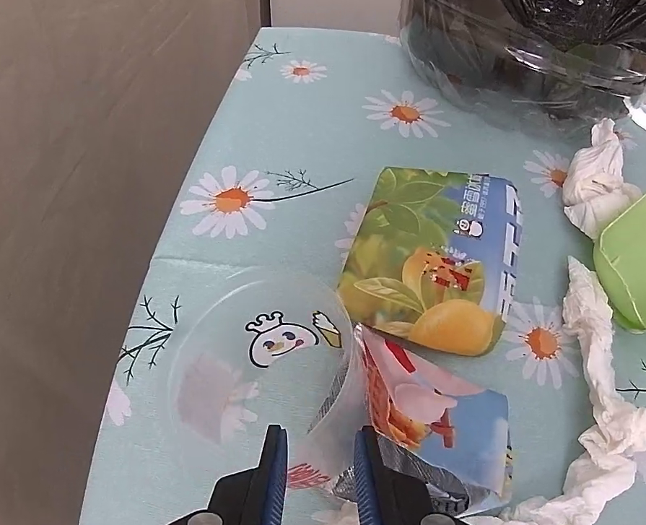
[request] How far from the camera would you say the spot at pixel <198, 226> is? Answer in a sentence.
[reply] From where the picture was taken, the spot at pixel <198, 226> is about 26.7 cm away.
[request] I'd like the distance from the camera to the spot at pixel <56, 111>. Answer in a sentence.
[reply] The distance from the camera to the spot at pixel <56, 111> is 40.5 cm.
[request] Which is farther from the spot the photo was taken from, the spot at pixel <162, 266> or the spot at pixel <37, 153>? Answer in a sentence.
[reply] Depth comparison of the spot at pixel <162, 266> and the spot at pixel <37, 153>: the farther is the spot at pixel <37, 153>.
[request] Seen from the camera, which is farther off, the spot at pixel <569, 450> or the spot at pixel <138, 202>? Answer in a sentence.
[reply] Of the spot at pixel <569, 450> and the spot at pixel <138, 202>, the camera is farther from the spot at pixel <138, 202>.
